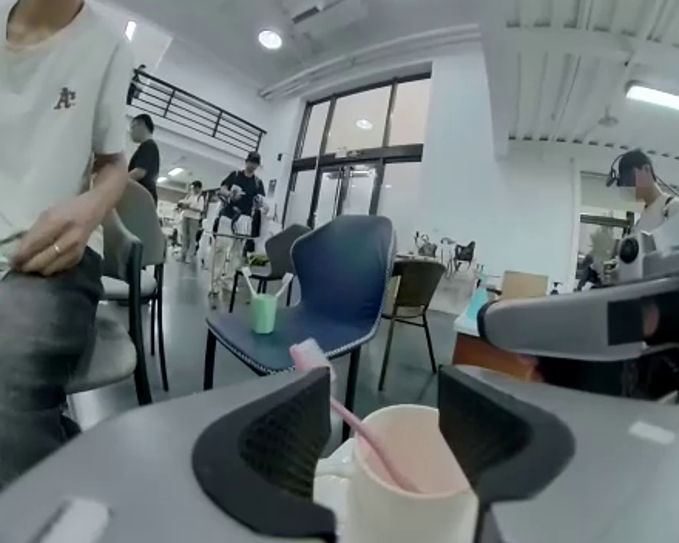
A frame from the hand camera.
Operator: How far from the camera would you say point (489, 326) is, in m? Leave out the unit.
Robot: 0.096
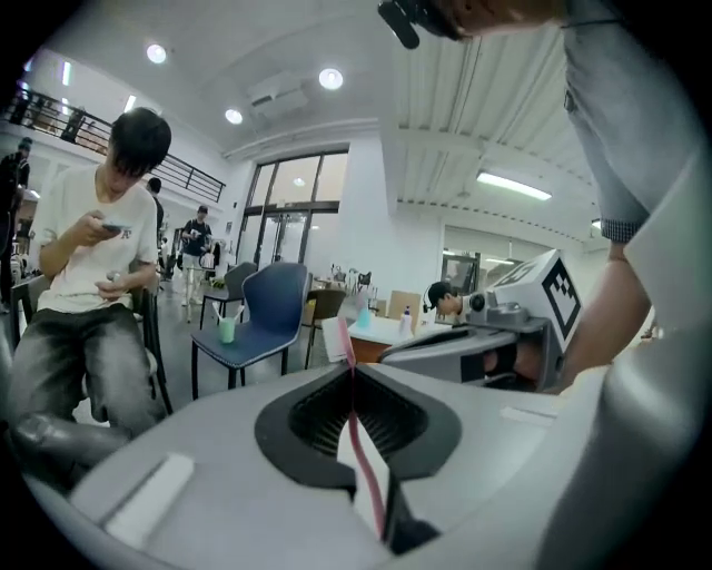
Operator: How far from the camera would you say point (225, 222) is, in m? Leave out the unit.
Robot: 4.603
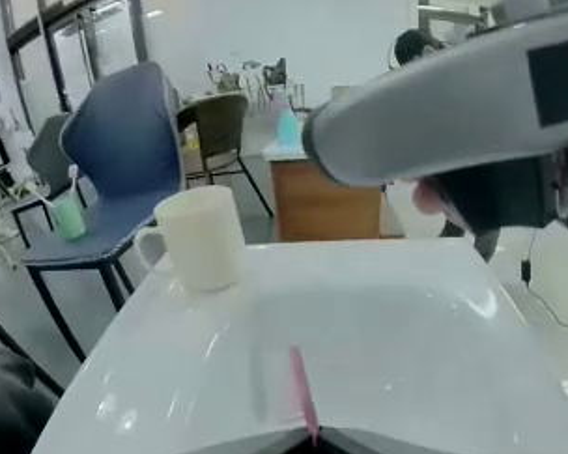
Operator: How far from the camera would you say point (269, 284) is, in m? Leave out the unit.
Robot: 0.306
